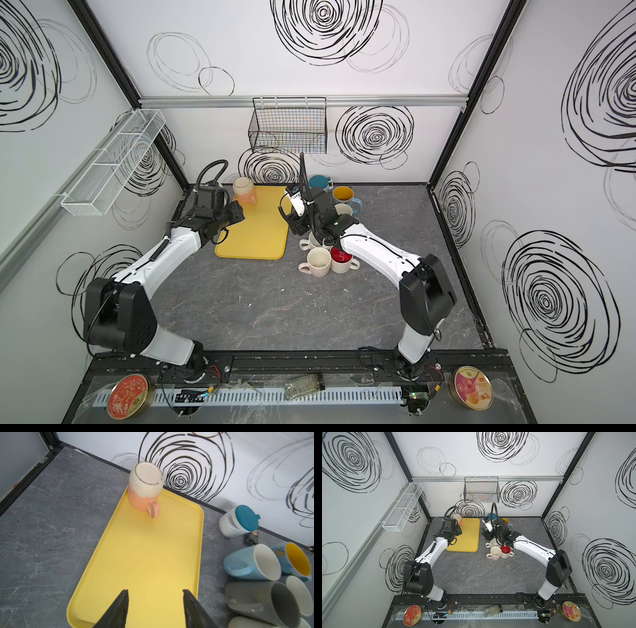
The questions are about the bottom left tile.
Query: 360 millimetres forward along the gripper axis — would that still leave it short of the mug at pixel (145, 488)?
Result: nope
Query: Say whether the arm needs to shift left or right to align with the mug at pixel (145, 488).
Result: Left, I think.
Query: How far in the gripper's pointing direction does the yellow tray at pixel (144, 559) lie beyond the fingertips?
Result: I'd say 16.3 centimetres.
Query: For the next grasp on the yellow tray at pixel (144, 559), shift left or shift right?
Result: Pretty sure it's left.
